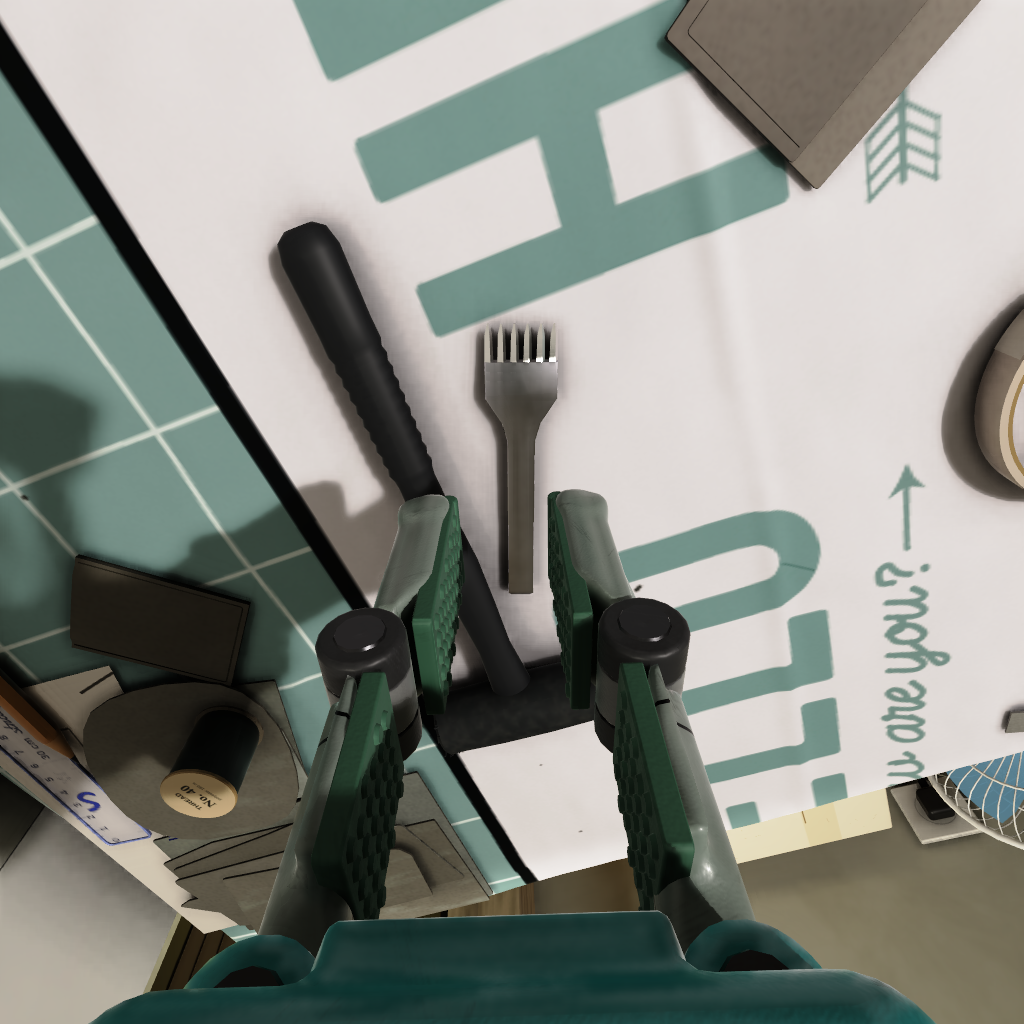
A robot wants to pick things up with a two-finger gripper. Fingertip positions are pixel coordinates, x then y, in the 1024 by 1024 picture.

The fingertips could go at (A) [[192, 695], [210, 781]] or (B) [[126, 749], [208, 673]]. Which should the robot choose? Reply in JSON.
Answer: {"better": "A", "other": "slips"}

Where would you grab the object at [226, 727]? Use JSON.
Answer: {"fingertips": [[161, 722], [282, 759]]}

